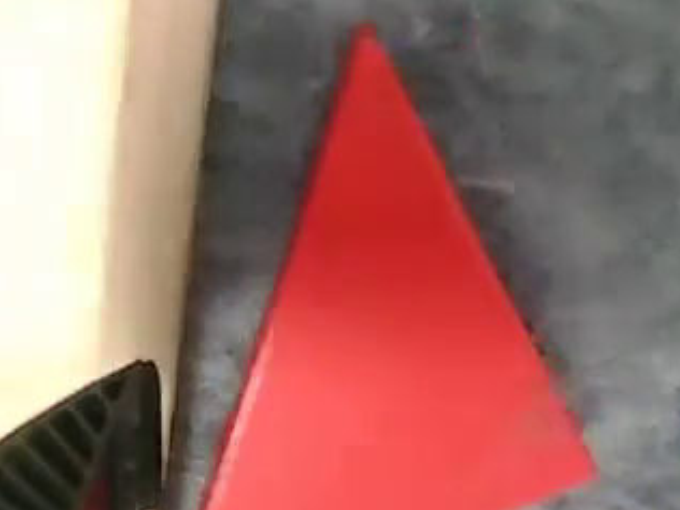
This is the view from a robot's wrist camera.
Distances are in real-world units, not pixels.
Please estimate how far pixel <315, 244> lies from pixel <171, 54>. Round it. 0.03 m
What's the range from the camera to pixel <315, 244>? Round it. 0.12 m
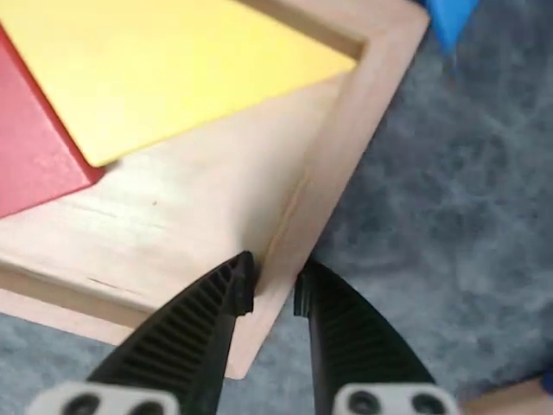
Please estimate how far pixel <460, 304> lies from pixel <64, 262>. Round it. 0.12 m
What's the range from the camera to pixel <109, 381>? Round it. 0.08 m
